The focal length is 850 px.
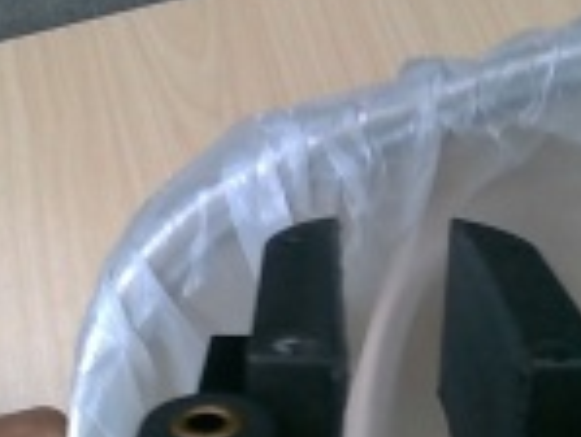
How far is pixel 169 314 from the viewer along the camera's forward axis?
173 mm

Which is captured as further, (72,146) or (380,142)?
(72,146)

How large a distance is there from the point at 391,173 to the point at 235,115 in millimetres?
297

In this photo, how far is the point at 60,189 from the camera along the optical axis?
0.464 meters

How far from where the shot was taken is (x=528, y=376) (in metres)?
0.074

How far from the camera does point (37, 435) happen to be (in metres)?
0.326

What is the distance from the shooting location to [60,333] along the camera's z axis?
0.427 meters

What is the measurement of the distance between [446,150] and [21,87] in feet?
1.183

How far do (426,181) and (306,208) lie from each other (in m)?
0.030

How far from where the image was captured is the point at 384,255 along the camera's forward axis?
199 millimetres

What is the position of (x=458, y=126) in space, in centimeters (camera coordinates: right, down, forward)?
(3.8, -2.1, 19.0)

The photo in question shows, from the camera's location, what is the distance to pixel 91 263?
17.46 inches

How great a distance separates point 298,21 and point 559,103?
326 millimetres

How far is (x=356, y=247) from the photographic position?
0.194m

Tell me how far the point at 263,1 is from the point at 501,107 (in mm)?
342

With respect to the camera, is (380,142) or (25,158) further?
(25,158)

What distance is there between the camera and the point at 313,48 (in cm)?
49.4

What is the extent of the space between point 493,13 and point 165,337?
0.384 meters

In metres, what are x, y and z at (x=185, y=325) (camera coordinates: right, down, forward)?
(-0.022, 0.022, 0.176)

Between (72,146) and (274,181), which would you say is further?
(72,146)

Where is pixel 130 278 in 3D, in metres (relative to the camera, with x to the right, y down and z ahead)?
(-0.032, 0.012, 0.172)
